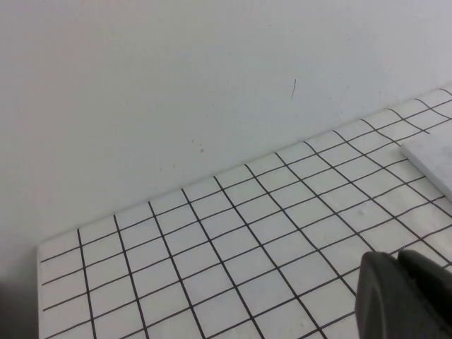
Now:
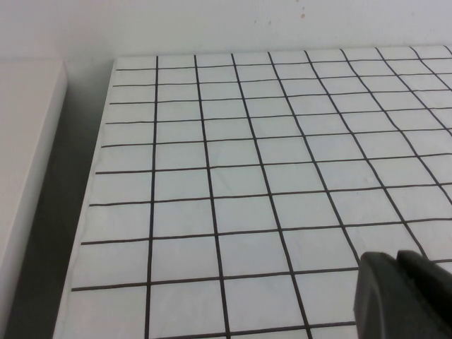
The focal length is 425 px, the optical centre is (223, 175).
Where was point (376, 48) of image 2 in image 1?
[276, 153]
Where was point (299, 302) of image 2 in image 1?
out of view
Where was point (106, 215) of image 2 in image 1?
out of view
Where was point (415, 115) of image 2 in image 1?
[326, 223]
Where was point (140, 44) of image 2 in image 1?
[58, 224]
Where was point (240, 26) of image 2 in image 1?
[148, 177]
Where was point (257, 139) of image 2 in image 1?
[193, 304]
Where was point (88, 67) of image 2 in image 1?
[13, 261]
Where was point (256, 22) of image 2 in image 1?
[162, 169]
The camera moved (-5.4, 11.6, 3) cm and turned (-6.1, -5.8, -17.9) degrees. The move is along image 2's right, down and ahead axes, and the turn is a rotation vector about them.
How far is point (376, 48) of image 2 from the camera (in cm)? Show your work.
Same point in image 1: (276, 153)
Lens distortion: small
Without the rotation = (276, 153) rotated by (6.1, 5.8, 17.9) degrees = (332, 132)
Disparity in y = 132 - 48 = 84 px
Pixels from centre = 132 - 175 = -43 px
Depth = (focal length * move down - pixels from centre * move ahead) / disparity = (425 * 11.6 - (-43) * 3) / 84 = (4930 - (-129)) / 84 = 5059 / 84 = 60.2 cm
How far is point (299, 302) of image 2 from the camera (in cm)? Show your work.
Same point in image 1: out of view, so can't triangulate
Estimated depth ~ 29.2 cm
